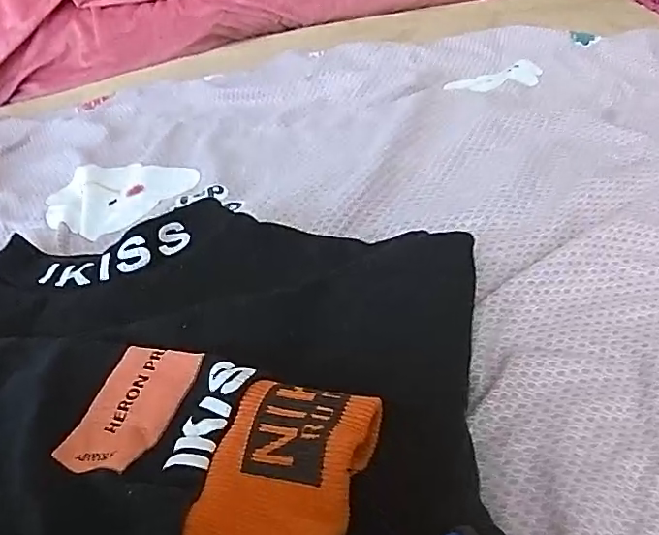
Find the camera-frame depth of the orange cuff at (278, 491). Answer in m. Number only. 0.185
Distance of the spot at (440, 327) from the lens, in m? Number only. 0.246
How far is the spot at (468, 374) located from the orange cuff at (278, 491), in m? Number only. 0.087
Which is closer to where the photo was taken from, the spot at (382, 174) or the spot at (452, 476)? spot at (452, 476)
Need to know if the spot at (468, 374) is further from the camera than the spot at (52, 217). No
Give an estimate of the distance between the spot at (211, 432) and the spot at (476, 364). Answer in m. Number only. 0.111
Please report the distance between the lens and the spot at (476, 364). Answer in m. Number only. 0.240
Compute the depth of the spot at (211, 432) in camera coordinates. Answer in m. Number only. 0.209
